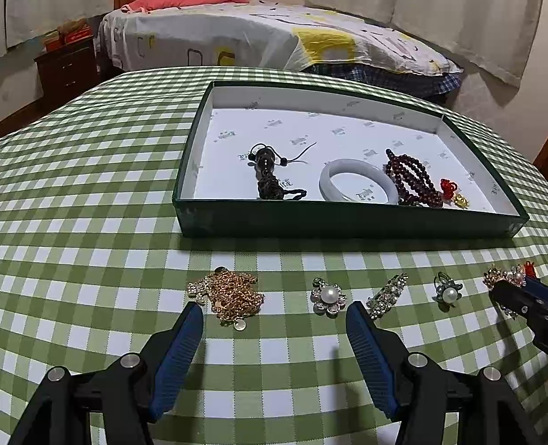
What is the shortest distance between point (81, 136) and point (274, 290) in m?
0.293

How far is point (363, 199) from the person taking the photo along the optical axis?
0.218m

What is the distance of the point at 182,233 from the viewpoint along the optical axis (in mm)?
177

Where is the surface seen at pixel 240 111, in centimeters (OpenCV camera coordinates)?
(-3.9, -13.3, 30.4)

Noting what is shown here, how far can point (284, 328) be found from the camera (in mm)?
141

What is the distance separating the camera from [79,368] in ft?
0.345

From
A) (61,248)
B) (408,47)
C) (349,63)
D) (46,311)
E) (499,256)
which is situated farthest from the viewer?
(408,47)

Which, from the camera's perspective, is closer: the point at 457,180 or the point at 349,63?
the point at 457,180

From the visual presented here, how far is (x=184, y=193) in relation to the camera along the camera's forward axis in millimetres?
171

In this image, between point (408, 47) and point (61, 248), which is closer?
point (61, 248)

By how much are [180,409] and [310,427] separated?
0.065 meters

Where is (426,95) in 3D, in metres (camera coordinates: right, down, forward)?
(0.776, -0.666, 1.125)

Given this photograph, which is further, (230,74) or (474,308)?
(230,74)

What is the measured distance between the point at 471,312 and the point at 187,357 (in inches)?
7.56

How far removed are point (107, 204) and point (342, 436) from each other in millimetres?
224

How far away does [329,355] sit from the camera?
13.2 cm

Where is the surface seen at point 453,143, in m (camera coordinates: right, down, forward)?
(0.251, -0.115, 0.311)

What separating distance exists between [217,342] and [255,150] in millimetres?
177

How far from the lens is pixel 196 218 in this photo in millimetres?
160

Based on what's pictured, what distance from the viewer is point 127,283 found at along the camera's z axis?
0.146 metres

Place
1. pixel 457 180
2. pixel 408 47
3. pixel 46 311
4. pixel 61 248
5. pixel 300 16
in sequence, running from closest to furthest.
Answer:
pixel 46 311 → pixel 61 248 → pixel 457 180 → pixel 300 16 → pixel 408 47

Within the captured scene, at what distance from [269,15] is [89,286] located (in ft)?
3.063

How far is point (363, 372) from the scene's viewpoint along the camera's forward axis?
0.284 ft
